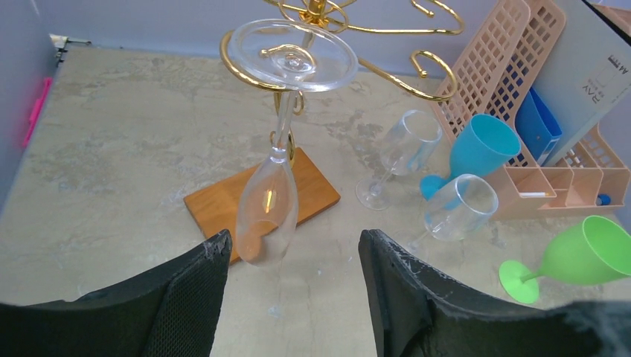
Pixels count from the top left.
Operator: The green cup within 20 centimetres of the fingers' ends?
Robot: Nope.
